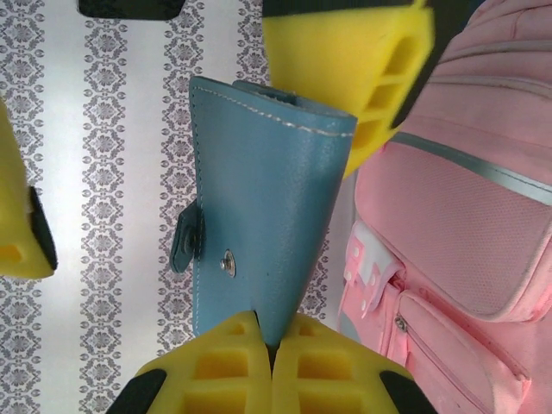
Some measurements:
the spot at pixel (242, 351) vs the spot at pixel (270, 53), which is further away the spot at pixel (270, 53)
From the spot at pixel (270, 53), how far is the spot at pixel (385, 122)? 4.6 cm
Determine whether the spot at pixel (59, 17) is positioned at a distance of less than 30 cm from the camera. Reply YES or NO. NO
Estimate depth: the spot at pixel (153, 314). 64.0 cm
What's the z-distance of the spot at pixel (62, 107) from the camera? 58.8 cm
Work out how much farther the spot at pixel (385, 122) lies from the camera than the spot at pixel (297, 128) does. 3.9 cm
